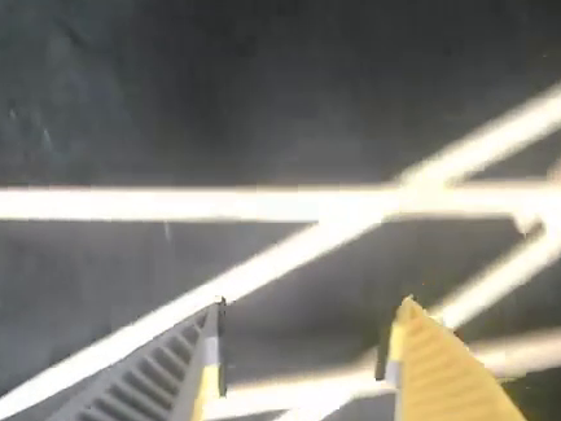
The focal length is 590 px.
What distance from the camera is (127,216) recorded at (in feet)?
0.462

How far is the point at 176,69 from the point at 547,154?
0.294 ft

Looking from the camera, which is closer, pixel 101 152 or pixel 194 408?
pixel 194 408

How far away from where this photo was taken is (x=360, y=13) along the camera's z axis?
0.413 ft

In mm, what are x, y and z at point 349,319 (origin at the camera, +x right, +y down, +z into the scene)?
(19, 30, 160)

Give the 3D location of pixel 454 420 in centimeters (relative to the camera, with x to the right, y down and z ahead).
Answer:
(2.7, 3.3, 9.1)

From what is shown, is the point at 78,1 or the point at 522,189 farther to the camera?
the point at 522,189

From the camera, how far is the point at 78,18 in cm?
12.2

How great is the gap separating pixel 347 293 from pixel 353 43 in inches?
2.53

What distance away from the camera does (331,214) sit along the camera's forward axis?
0.478 ft

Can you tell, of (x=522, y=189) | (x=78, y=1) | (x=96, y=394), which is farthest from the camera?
(x=522, y=189)

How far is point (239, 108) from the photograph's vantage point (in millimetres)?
132

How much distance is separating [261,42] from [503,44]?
53mm

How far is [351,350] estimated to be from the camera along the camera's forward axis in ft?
0.540

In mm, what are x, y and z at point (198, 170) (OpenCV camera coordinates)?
(-19, -9, 137)

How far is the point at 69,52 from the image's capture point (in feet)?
0.408

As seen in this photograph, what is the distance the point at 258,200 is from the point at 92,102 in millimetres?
43

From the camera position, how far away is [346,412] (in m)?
0.175

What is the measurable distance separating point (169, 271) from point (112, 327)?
0.076 feet

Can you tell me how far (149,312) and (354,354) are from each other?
5.8 centimetres

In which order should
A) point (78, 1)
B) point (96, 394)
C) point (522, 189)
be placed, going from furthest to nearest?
point (522, 189) → point (78, 1) → point (96, 394)

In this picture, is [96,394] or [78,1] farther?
[78,1]

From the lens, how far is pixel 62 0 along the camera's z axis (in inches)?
4.72
